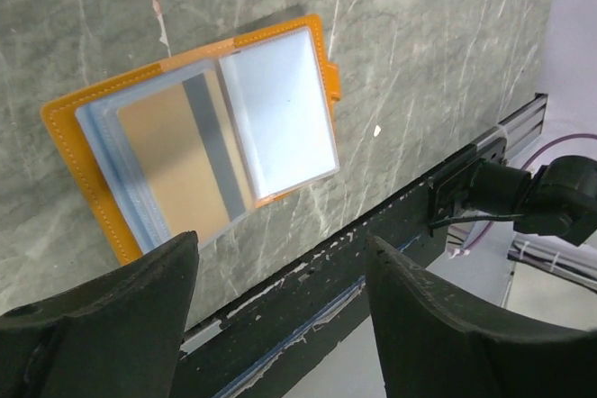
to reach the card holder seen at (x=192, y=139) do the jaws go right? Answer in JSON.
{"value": false}

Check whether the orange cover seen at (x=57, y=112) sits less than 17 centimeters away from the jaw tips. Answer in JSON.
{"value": true}

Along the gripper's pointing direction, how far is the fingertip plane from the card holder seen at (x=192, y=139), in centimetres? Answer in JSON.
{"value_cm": 6.5}

